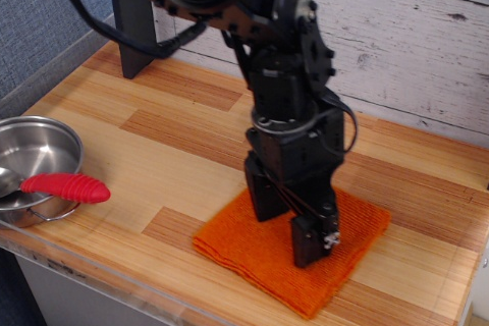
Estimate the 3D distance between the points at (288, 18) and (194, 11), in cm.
4.7
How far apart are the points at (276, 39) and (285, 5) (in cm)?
1.6
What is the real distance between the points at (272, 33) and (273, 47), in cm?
2.4
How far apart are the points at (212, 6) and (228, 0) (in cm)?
0.7
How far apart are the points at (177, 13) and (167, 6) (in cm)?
0.9
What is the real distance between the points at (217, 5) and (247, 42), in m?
0.07
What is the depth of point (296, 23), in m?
0.31
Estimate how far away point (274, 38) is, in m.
0.30
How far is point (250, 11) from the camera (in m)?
0.28
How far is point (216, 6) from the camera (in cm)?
25.7
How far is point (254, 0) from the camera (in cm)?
28.1
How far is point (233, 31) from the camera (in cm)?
30.7
